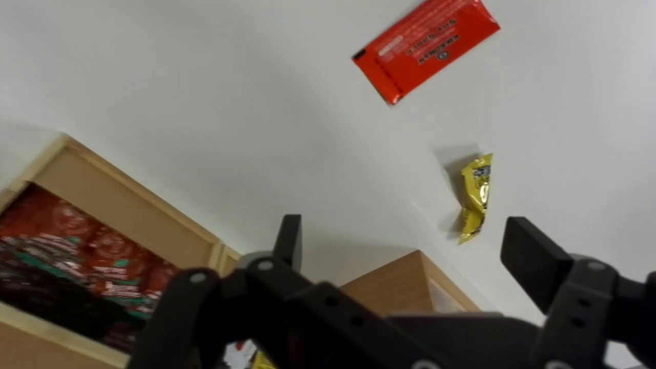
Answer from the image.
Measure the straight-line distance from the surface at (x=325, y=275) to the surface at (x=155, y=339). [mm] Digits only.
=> 340
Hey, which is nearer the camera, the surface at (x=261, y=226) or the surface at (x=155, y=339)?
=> surface at (x=155, y=339)
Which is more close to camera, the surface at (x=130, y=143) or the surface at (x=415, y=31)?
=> surface at (x=415, y=31)
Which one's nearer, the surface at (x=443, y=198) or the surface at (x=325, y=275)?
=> surface at (x=443, y=198)
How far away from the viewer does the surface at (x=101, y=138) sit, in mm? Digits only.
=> 302
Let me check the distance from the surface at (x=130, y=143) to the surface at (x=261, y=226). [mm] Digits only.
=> 134
